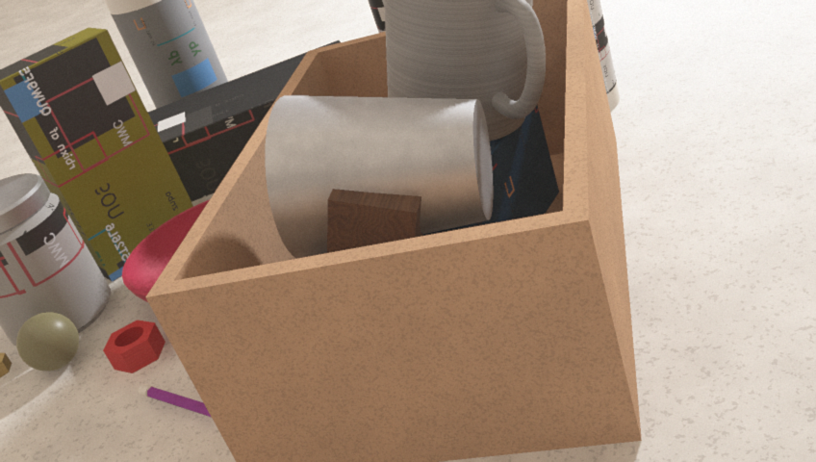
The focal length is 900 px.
depth of the nut at x=134, y=346
(Unit: m)
I'd estimate 0.581 m.

Depth difference? the ball at x=47, y=342 vs. the mug at x=468, y=55. (Unit: m)
By about 0.097 m.

In this picture, how far from the camera is the cup at x=375, y=161 (m)?
Maybe 0.437 m.

How far would I have to move to get from the nut at x=134, y=346 to the ball at x=47, y=342 in a straight line (m)?
Roughly 0.064 m.

Along the viewing direction, how far away is the surface at x=153, y=14 (m)?
Maybe 0.826 m.

what depth is the surface at x=227, y=224 at
(Unit: m)
The depth is 0.472 m.

In terms of distance to the camera, which is greater: the surface at x=102, y=258 or the surface at x=440, y=408?
The more distant is the surface at x=102, y=258.

